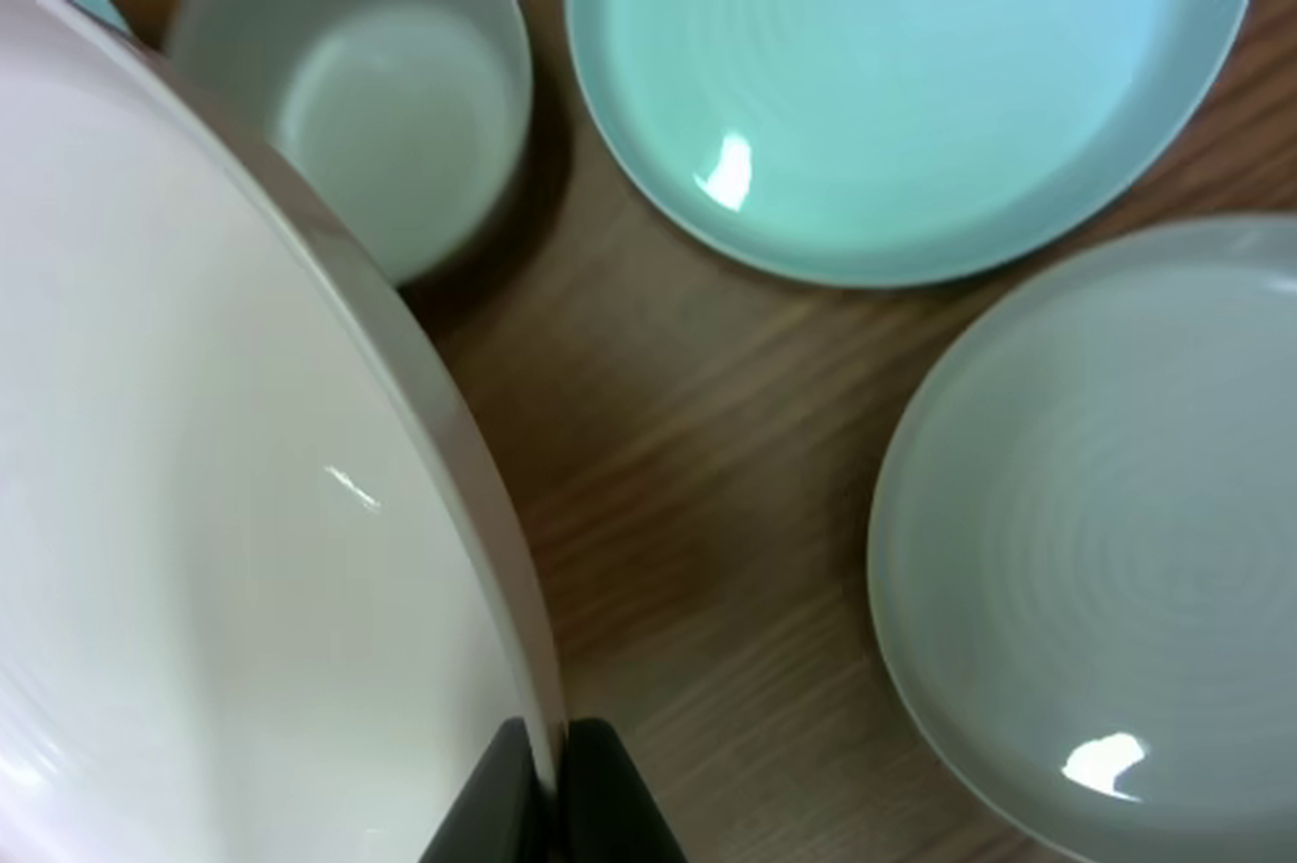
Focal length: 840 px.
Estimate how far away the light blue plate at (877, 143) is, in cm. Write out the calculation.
Real span ≈ 15.8 cm
Edge pixels: (608, 143), (1169, 143)
Span in the image = 1169 - 608 = 561 px
Depth = focal length × real span / span in the image = 840 × 15.8 / 561 = 23.7 cm
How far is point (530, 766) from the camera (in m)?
0.080
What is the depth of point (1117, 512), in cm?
24.5
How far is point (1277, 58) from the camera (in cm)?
23.2
